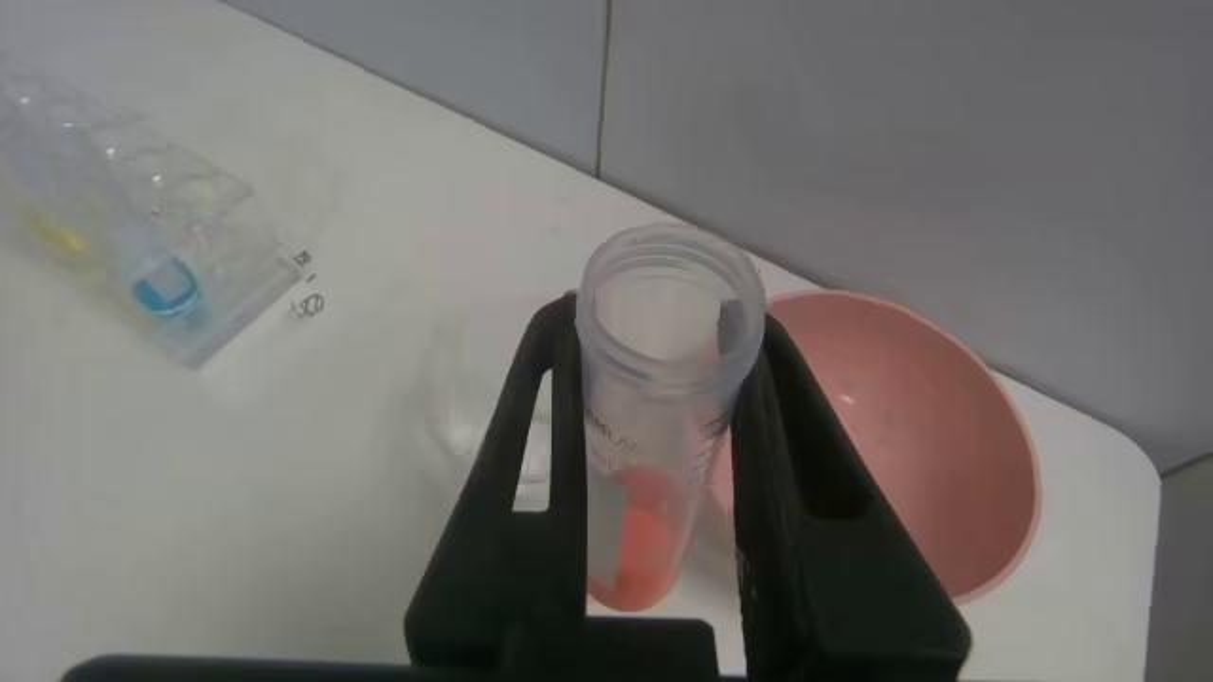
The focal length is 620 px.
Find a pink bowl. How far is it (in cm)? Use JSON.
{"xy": [923, 408], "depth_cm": 31.0}
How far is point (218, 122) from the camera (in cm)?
45.4
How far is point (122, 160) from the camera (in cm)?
37.2
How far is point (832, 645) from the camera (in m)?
0.063
